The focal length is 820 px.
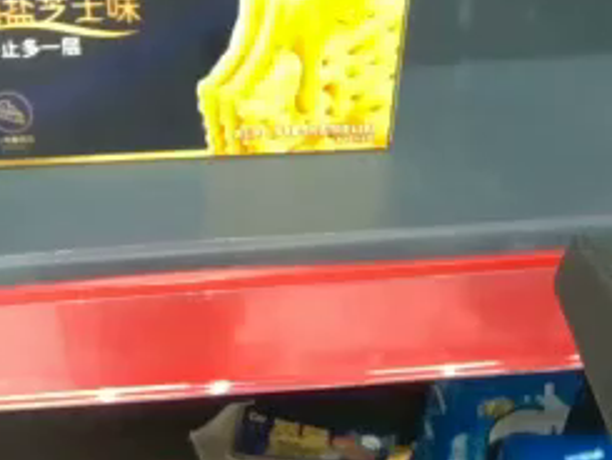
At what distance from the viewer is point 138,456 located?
1.922 ft

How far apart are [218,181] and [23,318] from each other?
0.093 m

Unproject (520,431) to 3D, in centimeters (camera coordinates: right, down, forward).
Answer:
(15.7, 15.0, 62.7)

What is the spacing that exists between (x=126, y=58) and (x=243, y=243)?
0.267 ft

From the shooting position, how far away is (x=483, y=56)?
1.360ft

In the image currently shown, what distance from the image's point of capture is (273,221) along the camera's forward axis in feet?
0.947

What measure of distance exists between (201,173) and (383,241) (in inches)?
2.98

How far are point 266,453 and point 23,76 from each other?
1.068 ft

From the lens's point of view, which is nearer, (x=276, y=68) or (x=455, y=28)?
(x=276, y=68)

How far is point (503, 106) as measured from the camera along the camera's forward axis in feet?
1.221

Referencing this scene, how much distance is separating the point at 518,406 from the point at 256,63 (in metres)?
0.405

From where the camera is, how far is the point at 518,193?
1.024ft

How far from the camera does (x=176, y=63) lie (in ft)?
0.980

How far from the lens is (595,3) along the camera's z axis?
1.568 ft

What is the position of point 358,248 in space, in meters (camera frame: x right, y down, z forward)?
(0.017, 0.007, 0.282)

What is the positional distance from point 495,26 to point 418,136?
0.424ft

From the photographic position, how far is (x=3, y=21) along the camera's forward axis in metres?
0.279

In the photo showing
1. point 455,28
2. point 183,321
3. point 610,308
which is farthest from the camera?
point 455,28

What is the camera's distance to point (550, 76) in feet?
1.309

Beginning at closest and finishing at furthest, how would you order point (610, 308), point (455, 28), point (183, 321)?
point (610, 308) < point (183, 321) < point (455, 28)

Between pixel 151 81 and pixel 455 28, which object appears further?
pixel 455 28

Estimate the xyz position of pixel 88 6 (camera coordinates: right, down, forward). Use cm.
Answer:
(-7.5, -7.7, 28.2)
